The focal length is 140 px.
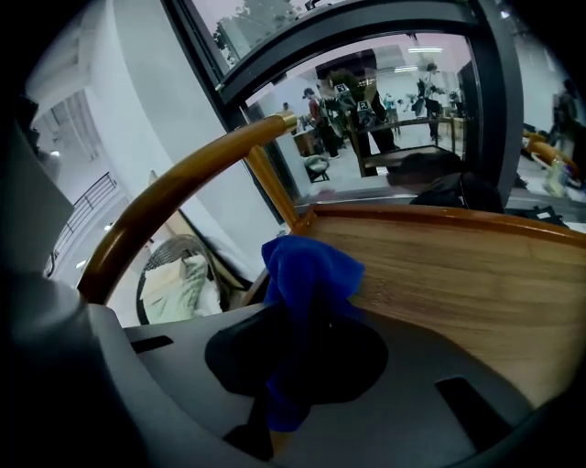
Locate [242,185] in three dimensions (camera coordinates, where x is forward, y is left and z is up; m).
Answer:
(0.534, 0.236, 0.199)

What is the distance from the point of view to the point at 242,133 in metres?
0.110

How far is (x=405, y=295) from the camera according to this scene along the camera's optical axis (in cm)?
8.4

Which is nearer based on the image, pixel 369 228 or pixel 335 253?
pixel 335 253

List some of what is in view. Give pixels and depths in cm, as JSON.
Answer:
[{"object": "blue cloth", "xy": [309, 275], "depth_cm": 9.7}]

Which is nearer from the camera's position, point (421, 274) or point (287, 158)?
point (421, 274)

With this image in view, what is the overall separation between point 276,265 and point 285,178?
702mm

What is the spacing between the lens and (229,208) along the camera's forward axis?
494 millimetres

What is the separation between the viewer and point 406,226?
0.392 ft

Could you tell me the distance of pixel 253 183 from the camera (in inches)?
22.84

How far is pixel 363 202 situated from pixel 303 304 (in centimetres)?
55.7

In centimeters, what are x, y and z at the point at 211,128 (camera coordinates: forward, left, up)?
(38.3, 32.1, 38.2)

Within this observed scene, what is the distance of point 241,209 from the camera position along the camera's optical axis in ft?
1.771

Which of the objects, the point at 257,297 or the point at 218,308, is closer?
the point at 257,297

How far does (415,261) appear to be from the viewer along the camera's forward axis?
0.096m

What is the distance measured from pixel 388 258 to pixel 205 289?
0.617m

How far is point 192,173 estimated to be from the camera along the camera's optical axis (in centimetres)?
8.4

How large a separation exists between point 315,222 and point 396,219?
99 mm
